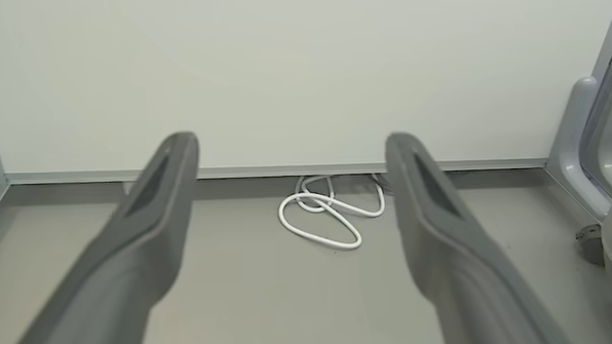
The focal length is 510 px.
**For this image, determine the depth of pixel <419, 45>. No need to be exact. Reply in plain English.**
Along the camera's viewing axis, pixel <419, 45> is 73 cm out.

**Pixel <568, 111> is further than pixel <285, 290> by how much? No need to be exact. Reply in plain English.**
The distance from the camera to pixel <568, 111> exceeds that to pixel <285, 290> by 11 cm.

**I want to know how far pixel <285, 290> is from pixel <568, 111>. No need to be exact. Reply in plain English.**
The Euclidean distance from pixel <285, 290> to pixel <568, 111> measures 56 cm.

